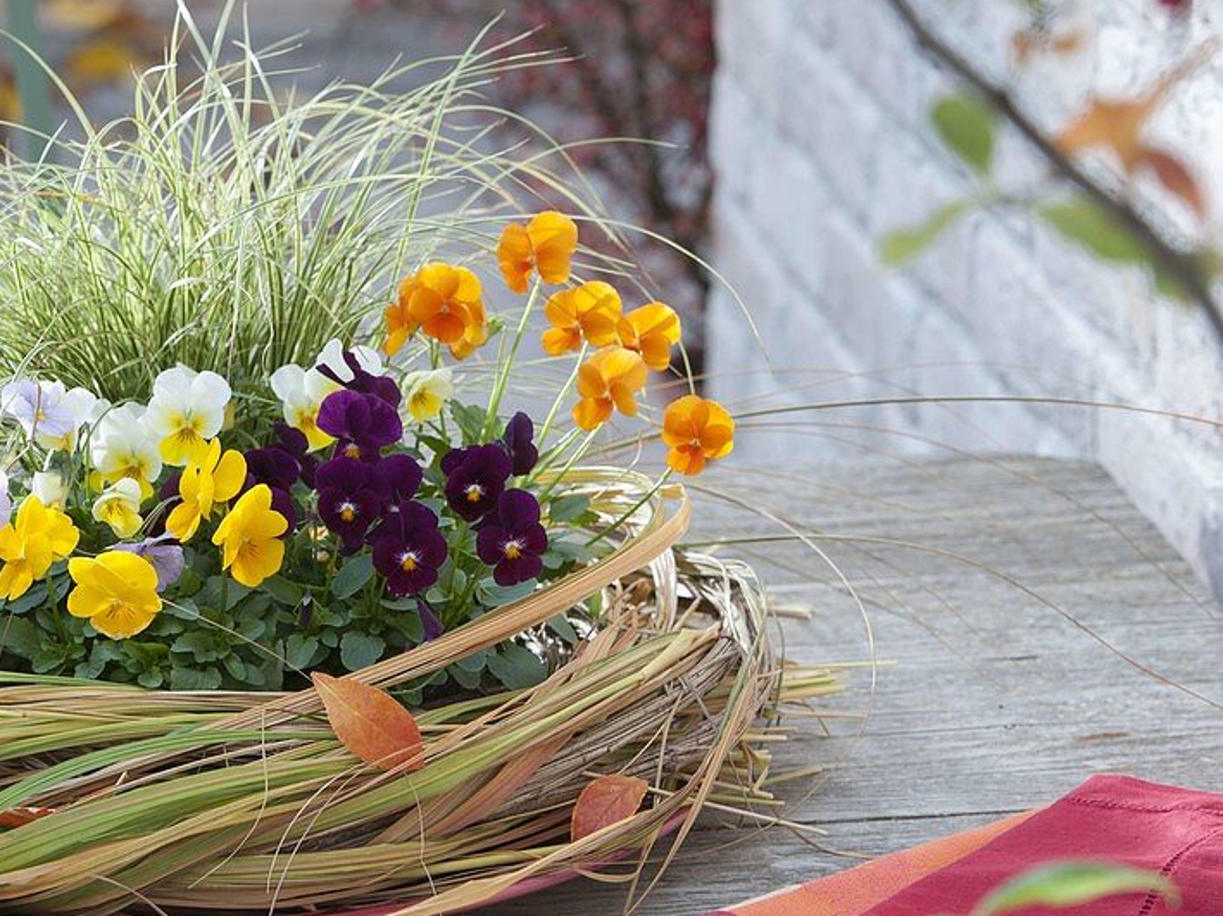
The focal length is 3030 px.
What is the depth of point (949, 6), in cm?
190.7
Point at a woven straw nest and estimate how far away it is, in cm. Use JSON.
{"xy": [213, 756], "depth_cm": 109.4}
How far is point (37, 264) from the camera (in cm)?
122.7
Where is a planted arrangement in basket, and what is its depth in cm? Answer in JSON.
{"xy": [206, 535], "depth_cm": 117.4}
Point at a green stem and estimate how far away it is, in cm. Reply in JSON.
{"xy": [509, 361], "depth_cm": 122.2}
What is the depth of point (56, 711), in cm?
110.9
